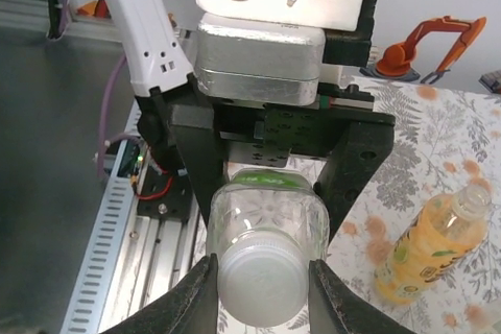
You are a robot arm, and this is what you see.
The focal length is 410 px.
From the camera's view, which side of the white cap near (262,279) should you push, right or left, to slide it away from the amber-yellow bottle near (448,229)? Right
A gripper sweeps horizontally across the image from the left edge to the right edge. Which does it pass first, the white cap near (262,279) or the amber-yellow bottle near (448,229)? The white cap
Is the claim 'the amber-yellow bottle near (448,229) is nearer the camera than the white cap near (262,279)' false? Yes
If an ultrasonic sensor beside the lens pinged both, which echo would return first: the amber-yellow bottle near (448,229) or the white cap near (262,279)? The white cap
